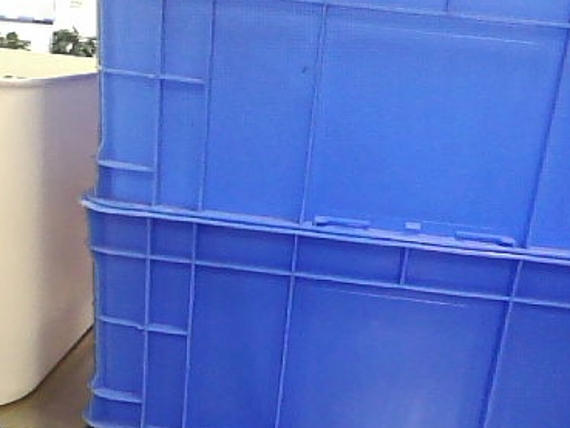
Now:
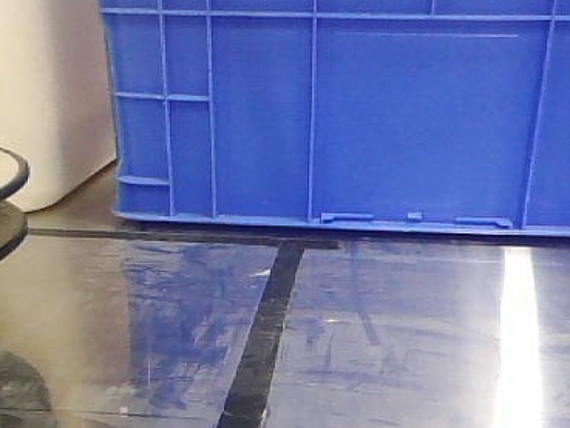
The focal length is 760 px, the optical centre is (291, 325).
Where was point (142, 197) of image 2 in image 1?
[115, 410]
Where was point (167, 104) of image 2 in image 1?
[147, 333]
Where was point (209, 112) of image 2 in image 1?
[186, 344]
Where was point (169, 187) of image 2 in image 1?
[141, 405]
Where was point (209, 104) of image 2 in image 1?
[186, 337]
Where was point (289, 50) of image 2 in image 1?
[267, 297]
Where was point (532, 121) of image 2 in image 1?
[488, 380]
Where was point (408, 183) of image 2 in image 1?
[370, 420]
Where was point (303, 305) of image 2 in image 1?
out of view
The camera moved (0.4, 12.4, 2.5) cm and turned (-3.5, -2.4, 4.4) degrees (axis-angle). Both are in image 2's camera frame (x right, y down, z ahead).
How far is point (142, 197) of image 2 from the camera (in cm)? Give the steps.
Same point in image 1: (115, 410)
Lens distortion: small
Corrected for the turn = (115, 410) rotated by (3.5, 2.4, -4.4) degrees = (154, 375)
Disparity in y = 375 − 197 = 178 px
Pixels from centre = 375 − 325 = 50 px
Depth = (focal length × move down − pixels from centre × move ahead) / disparity = (760 × 12.4 − 50 × 2.5) / 178 = (9424 − 125) / 178 = 9299 / 178 = 52.2 cm
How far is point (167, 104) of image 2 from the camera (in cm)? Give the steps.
Same point in image 1: (147, 333)
Lens distortion: small
Corrected for the turn = (147, 333) rotated by (3.5, 2.4, -4.4) degrees = (179, 296)
Disparity in y = 296 − 104 = 192 px
Pixels from centre = 296 − 325 = -29 px
Depth = (focal length × move down − pixels from centre × move ahead) / disparity = (760 × 12.4 − (-29) × 2.5) / 192 = (9424 − (-72.5)) / 192 = 9496.5 / 192 = 49.5 cm
